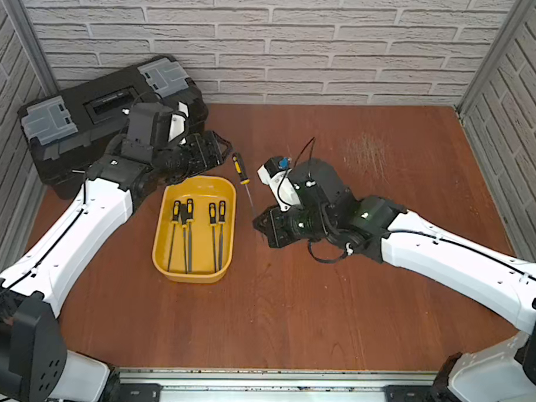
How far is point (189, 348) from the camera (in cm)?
82.7
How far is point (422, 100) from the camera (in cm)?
127.0
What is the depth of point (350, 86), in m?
1.220
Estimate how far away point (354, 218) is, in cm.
58.5
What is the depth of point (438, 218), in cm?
101.0
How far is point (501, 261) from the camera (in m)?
0.483
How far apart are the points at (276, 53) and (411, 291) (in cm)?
66.0
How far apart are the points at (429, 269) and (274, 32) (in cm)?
72.5
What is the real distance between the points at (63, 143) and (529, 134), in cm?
106.2
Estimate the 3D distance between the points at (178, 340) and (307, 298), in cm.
27.6
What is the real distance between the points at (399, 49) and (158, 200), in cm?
72.1
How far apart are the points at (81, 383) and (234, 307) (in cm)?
35.1
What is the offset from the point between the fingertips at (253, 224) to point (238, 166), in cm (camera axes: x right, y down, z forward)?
-3.0, -10.9, 0.9
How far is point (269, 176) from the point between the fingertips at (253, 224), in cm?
11.7
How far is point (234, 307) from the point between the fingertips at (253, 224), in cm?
20.1
